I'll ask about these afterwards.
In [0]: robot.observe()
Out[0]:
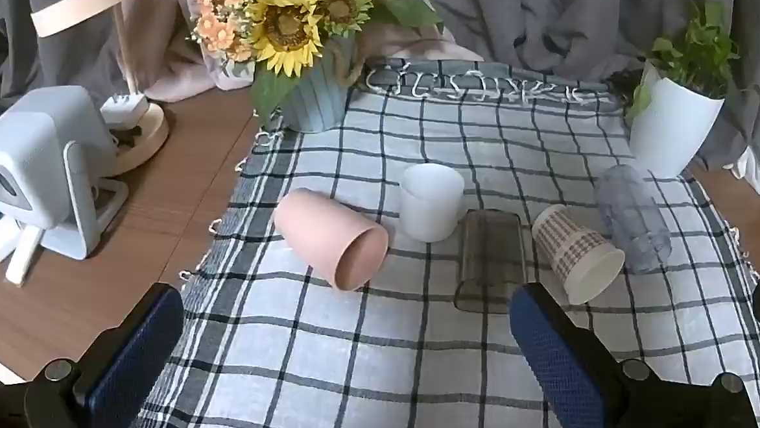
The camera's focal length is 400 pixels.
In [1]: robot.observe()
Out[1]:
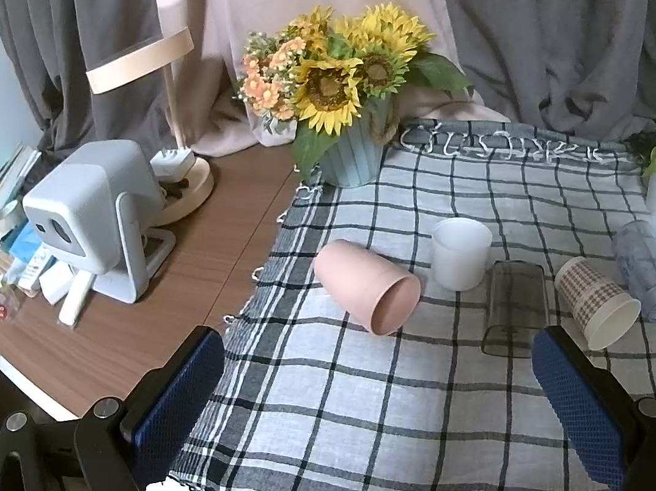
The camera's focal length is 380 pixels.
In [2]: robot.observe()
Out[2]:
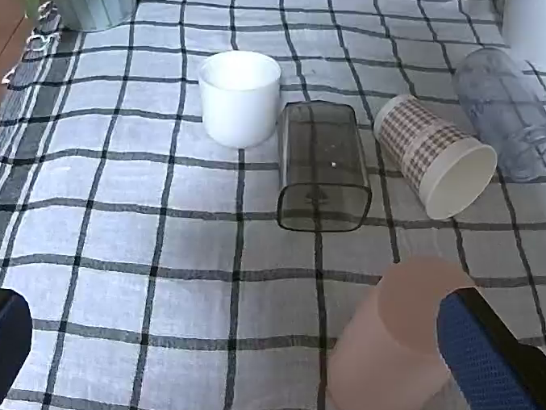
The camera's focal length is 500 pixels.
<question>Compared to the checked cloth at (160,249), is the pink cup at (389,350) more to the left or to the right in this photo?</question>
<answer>right</answer>
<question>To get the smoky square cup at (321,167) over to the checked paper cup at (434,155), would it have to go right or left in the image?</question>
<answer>right</answer>
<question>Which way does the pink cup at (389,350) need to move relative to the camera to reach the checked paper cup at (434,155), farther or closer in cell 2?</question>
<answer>farther</answer>
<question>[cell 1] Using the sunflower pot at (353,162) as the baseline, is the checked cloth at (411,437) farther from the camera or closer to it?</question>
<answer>closer</answer>
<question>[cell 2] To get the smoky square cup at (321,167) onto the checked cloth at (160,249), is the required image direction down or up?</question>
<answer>down</answer>
